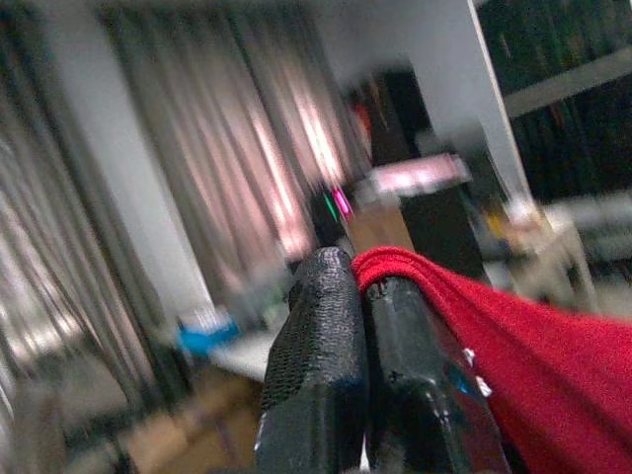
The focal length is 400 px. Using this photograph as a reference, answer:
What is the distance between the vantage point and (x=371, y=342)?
0.221 ft

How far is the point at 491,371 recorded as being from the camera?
7.9 centimetres

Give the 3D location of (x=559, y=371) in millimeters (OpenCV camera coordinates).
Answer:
(45, 25, 74)

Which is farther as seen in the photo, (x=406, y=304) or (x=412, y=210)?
(x=412, y=210)

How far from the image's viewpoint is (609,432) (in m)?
0.071

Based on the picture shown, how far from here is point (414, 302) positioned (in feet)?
0.234

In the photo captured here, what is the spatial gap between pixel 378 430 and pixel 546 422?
36mm

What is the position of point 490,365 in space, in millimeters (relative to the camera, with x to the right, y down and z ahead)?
(34, 26, 79)

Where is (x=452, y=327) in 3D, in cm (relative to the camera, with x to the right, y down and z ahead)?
(2.6, 1.7, 7.6)

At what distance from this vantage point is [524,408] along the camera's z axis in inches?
2.97

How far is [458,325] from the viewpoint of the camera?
0.082 m

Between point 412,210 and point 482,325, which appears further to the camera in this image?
point 412,210

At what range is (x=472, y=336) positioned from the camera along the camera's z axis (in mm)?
82

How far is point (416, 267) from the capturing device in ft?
0.273

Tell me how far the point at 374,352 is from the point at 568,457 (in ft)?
0.144

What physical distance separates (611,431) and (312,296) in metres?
0.059

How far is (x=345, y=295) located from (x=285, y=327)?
0.012 meters

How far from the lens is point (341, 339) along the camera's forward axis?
0.205 ft

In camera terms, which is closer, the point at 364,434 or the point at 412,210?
the point at 364,434
